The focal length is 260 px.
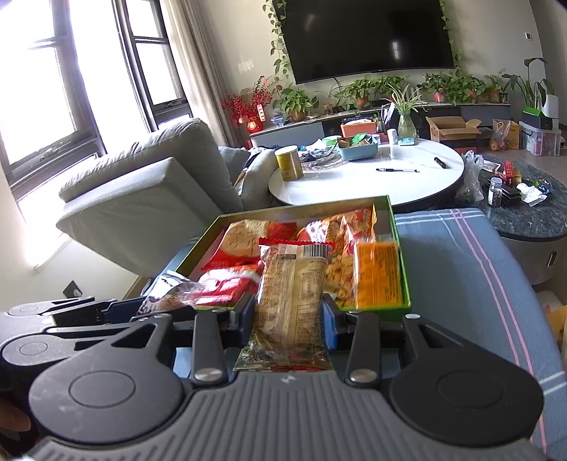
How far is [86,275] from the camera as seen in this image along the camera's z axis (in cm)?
98.2

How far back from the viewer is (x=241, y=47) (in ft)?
6.70

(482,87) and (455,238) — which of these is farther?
(482,87)

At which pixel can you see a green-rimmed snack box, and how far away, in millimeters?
[377, 269], 236 millimeters

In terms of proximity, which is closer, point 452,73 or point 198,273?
point 198,273

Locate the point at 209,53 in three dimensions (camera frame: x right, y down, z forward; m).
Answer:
(-0.726, -1.738, 2.006)

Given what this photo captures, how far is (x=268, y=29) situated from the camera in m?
1.90

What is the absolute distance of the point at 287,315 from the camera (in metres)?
0.12

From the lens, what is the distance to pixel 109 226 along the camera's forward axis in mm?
623

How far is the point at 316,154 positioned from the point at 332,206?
0.76 meters

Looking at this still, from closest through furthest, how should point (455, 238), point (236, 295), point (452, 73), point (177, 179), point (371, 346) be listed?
point (371, 346) < point (236, 295) < point (455, 238) < point (177, 179) < point (452, 73)

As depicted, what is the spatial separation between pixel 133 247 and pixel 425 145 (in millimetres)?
1183

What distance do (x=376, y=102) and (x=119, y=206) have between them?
2.23 meters

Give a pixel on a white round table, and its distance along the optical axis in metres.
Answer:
[368,184], 0.778 metres

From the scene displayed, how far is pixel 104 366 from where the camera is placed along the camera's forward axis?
0.164 ft

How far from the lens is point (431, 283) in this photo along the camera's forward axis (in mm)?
280

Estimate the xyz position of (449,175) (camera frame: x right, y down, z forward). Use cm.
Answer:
(51.7, -19.0, 70.4)

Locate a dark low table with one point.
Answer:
(532,212)

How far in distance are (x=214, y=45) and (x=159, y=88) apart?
776 millimetres

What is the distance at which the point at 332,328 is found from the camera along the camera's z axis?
96 mm

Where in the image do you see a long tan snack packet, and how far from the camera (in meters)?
[292, 294], 0.135 meters
